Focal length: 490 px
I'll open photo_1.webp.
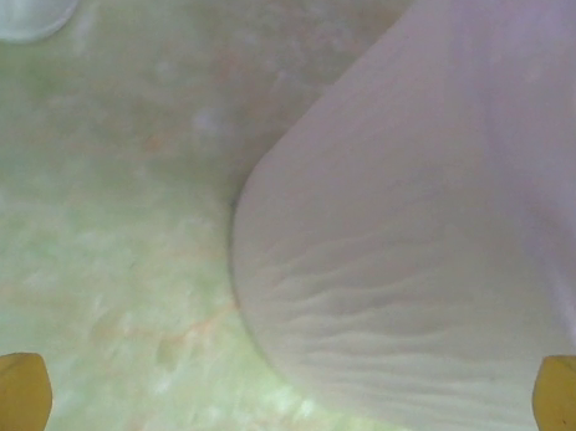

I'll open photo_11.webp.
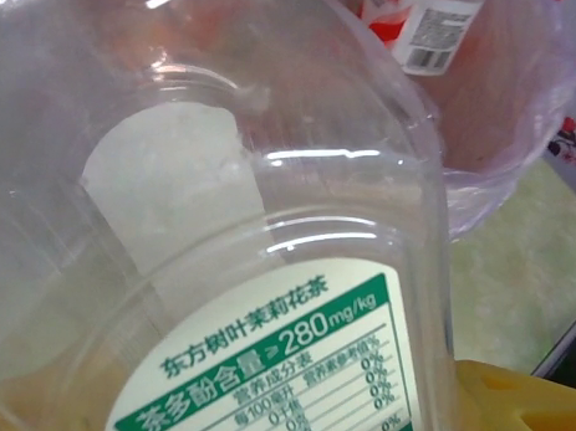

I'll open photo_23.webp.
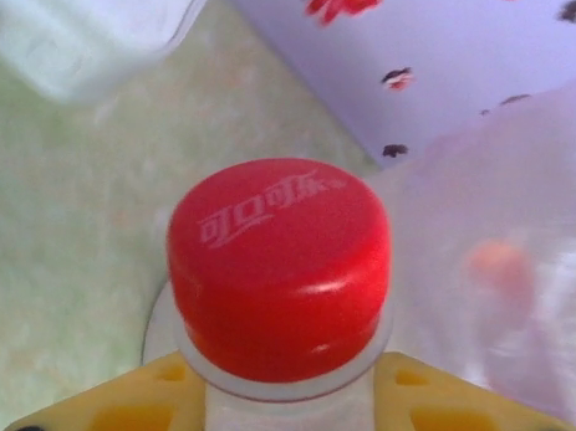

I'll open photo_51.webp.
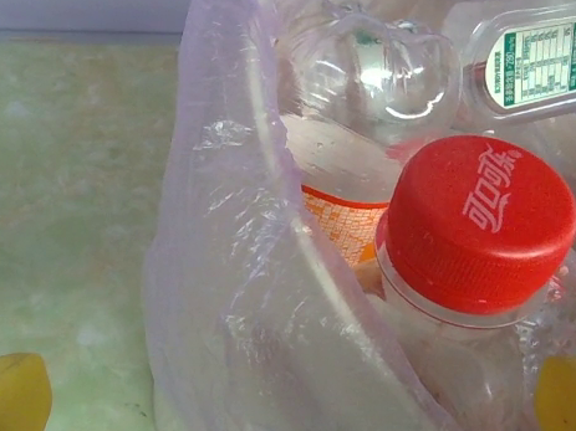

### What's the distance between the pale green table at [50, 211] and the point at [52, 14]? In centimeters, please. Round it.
Around 24 centimeters, point to point.

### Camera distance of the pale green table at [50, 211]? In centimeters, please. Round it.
39 centimeters.

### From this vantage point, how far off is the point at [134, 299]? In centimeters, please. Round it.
It's roughly 38 centimeters from the lens.

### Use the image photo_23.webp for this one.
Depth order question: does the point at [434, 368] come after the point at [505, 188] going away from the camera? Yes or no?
No

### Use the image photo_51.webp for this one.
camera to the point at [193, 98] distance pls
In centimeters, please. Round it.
Close to 10 centimeters.

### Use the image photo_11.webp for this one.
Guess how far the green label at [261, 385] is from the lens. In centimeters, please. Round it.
It's about 5 centimeters away.

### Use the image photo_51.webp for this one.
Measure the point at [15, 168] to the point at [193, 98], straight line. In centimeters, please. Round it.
Around 36 centimeters, point to point.

